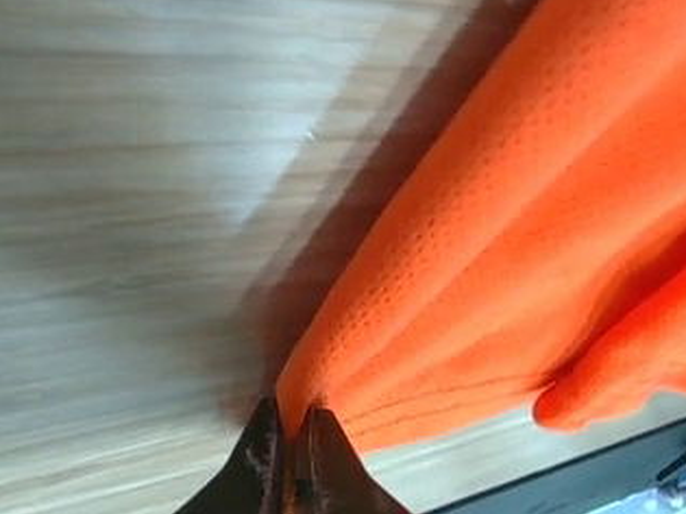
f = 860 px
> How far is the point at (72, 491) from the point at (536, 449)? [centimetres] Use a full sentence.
distance from the point at (72, 491) to the point at (536, 449) is roughly 20.2 centimetres
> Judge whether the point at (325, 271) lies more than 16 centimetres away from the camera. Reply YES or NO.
NO
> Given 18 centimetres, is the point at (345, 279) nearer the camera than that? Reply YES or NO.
YES
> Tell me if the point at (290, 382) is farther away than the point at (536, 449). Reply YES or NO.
NO
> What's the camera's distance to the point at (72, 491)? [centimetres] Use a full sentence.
Seen from the camera, the point at (72, 491) lies at a depth of 14.4 centimetres.
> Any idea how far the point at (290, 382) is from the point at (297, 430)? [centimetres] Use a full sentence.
As the crow flies, the point at (290, 382) to the point at (297, 430) is 0.8 centimetres.
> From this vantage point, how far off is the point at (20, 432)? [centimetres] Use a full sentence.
The z-distance from the camera to the point at (20, 432) is 11.9 centimetres.
